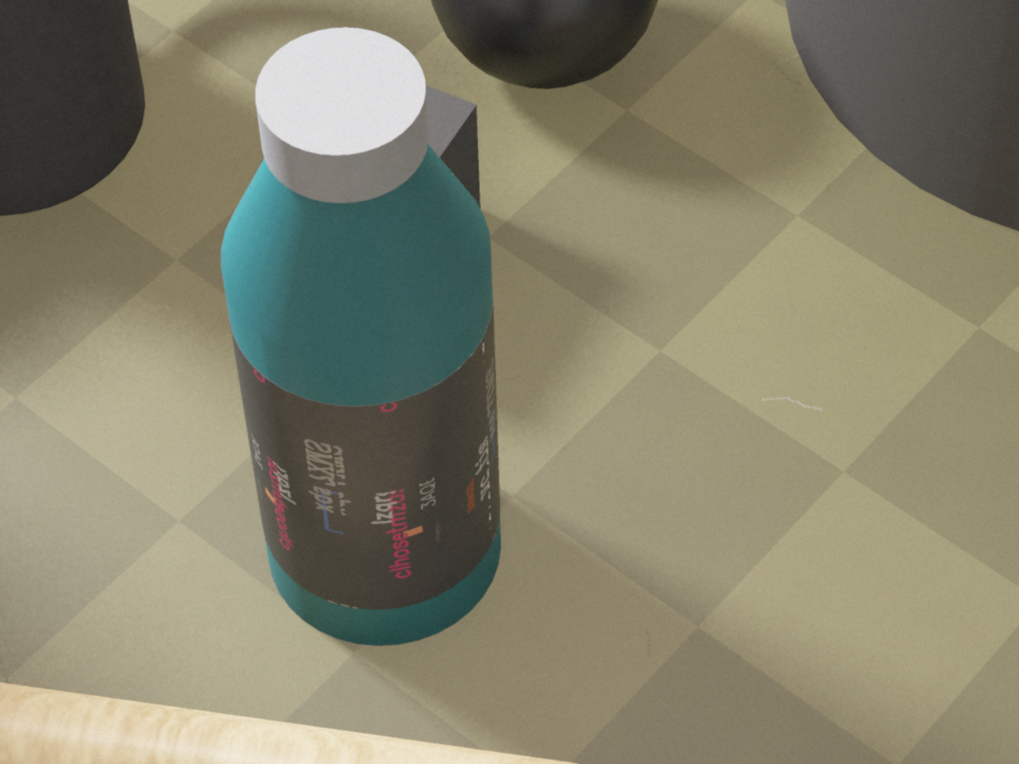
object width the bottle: 50 mm
